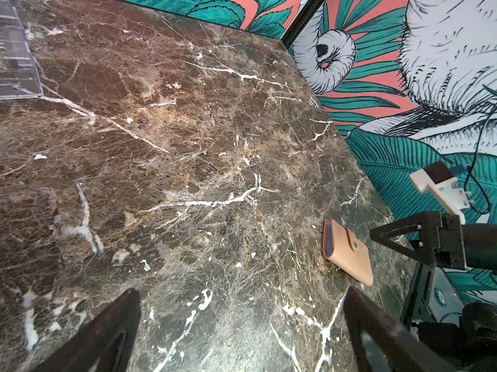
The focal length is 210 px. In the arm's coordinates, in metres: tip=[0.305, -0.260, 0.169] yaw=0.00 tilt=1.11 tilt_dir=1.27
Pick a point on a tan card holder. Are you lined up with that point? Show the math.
Tan card holder: pixel (344, 250)
Where the gripper would land if it went straight down: (155, 312)
Error right in the image ≈ 0.296 m
Error up in the image ≈ 0.088 m
Image right, in the arm's axes = (cos(yaw), sin(yaw)) = (cos(0.00), sin(0.00)) = (1.000, 0.000)
Image up, in the arm's axes = (-sin(yaw), cos(yaw)) = (0.000, 1.000)
Move = error right × image right + error up × image up = 0.296 × (1.000, 0.000) + 0.088 × (0.000, 1.000) = (0.296, 0.088) m
Target = tip + move = (0.305, -0.260) + (0.296, 0.088) = (0.601, -0.172) m
Distance to move = √(0.296² + 0.088²) = 0.309 m
Lined up (within 0.02 m)? 0.309 ≥ 0.02, so no
